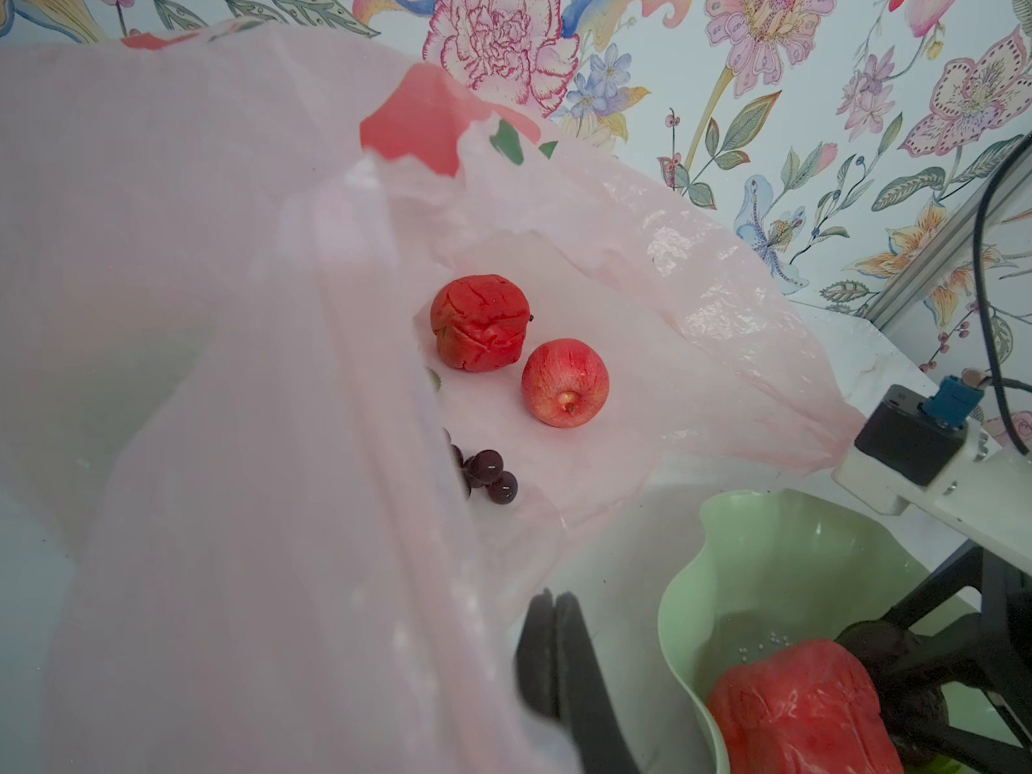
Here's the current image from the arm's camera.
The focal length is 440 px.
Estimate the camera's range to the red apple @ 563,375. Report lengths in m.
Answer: 0.297 meters.
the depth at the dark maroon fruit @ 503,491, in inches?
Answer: 10.1 inches.
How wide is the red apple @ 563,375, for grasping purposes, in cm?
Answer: 6.1 centimeters.
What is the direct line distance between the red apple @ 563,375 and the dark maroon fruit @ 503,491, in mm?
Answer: 83 millimeters.
